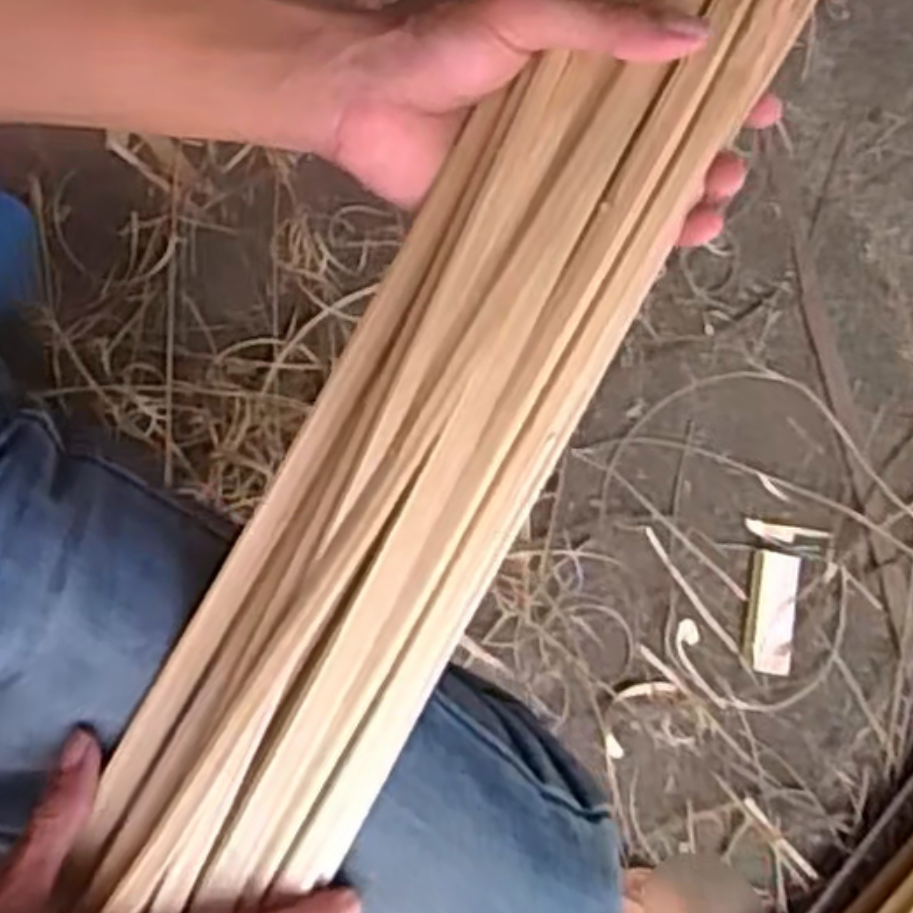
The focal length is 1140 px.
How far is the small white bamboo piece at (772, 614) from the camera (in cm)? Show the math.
Edge pixels: (778, 551), (765, 676)
True size ≈ 8.0 cm
Size in pixels = sqrt((778 - 765)^2 + (676 - 551)^2) = 126 px
Distance from the camera = focal length * true size / size in pixels = 1140 * 8.0 / 126 = 72.4 cm
